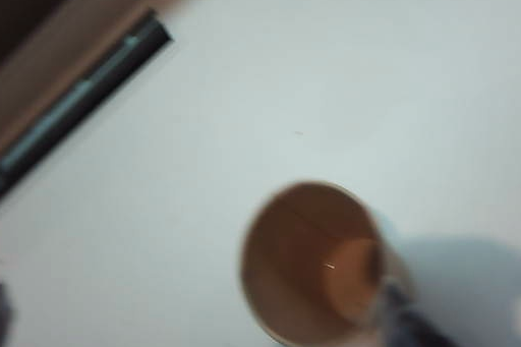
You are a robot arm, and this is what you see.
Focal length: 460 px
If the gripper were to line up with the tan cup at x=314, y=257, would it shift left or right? right
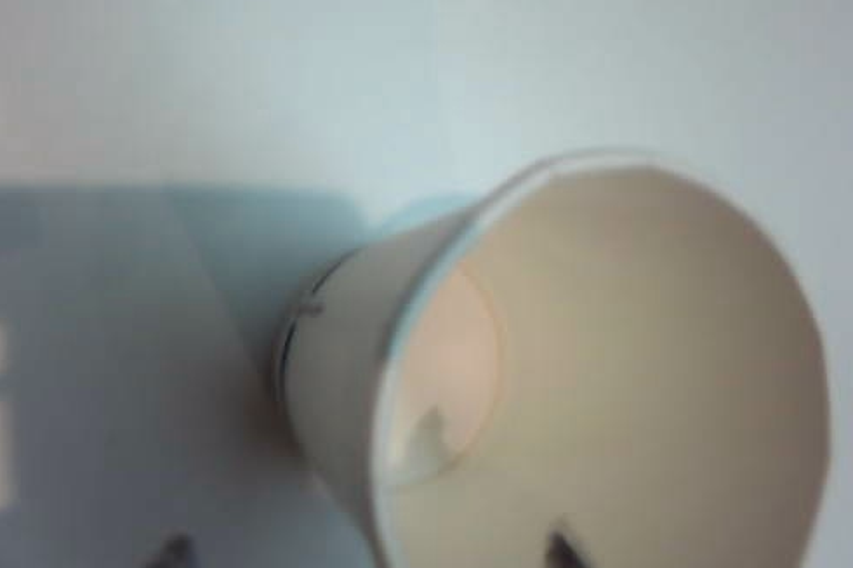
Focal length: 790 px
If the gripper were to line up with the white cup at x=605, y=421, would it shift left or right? right
